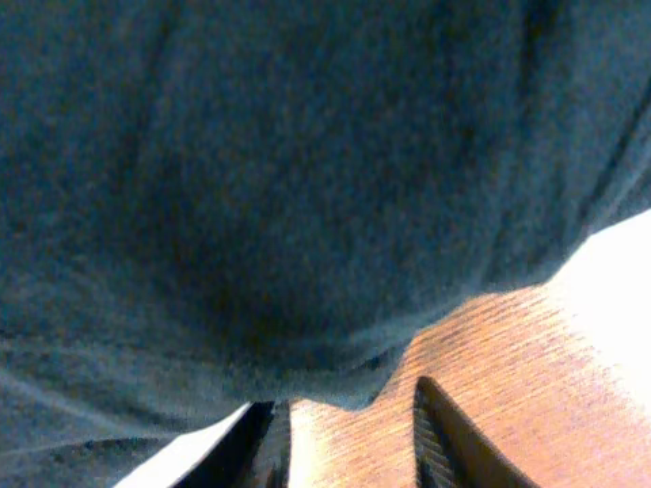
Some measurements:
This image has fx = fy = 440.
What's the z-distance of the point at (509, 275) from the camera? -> Approx. 6.0 centimeters
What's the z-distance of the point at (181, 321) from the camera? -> Approx. 6.2 centimeters
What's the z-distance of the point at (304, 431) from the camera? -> Approx. 10.6 centimeters
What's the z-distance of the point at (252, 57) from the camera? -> Approx. 5.1 centimeters
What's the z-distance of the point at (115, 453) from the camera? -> Approx. 8.8 centimeters
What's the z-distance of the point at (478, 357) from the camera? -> Approx. 9.8 centimeters
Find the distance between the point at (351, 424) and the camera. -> Approx. 10.6 centimeters
